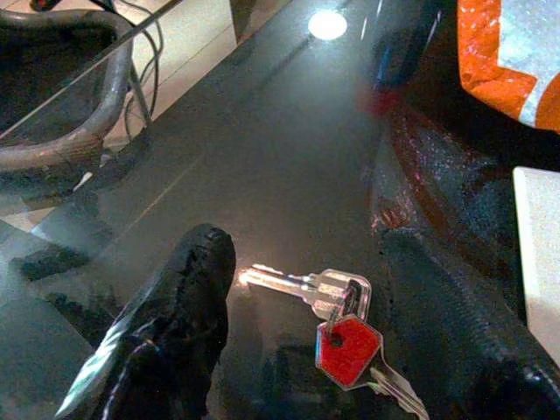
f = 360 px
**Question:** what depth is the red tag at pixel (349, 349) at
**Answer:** Depth: 11.6 centimeters.

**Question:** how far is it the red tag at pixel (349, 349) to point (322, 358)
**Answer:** I'd say 0.9 centimeters.

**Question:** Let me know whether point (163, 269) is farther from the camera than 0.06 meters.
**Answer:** Yes

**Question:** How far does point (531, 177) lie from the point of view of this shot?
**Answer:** Approximately 14.6 centimeters.

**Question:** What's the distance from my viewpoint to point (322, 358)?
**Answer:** About 11.7 centimeters.

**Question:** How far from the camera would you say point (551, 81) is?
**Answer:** The camera is 13.0 centimeters from point (551, 81).

